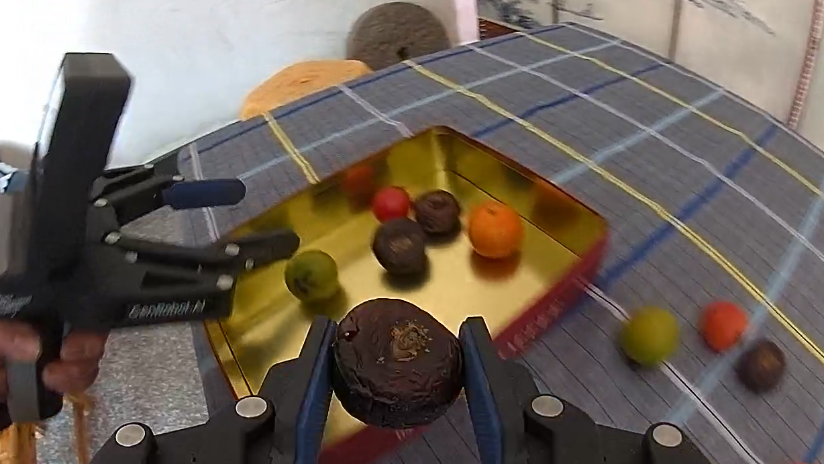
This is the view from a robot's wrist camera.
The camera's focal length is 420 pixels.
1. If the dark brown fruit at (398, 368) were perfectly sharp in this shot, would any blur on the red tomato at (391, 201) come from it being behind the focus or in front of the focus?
behind the focus
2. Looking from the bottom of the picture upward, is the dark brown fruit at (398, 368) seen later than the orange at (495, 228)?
no
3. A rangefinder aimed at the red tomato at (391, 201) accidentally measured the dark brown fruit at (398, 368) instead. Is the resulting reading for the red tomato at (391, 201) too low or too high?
too low
